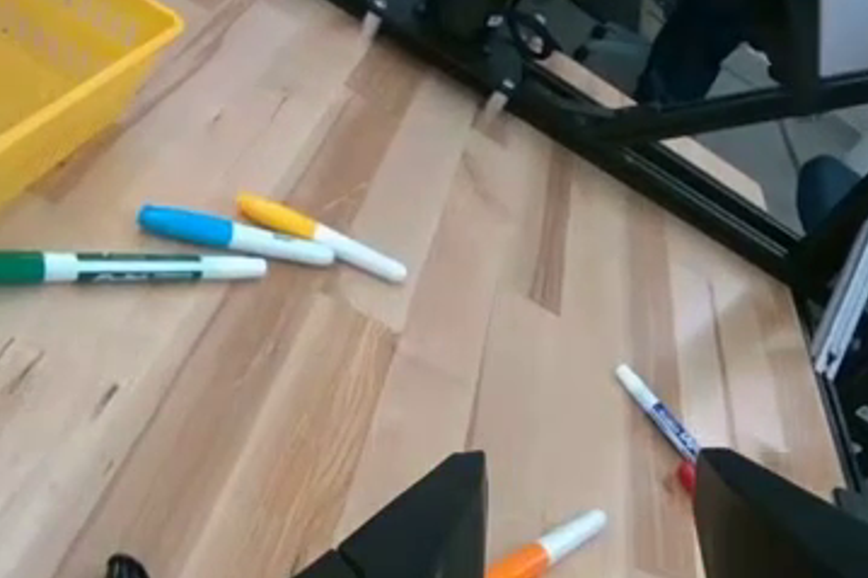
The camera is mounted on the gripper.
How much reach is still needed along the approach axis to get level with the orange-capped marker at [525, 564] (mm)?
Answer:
approximately 176 millimetres
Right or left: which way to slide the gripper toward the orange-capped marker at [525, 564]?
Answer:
left
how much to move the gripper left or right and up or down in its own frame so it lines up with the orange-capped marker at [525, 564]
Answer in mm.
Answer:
12 millimetres to the left, 136 millimetres down
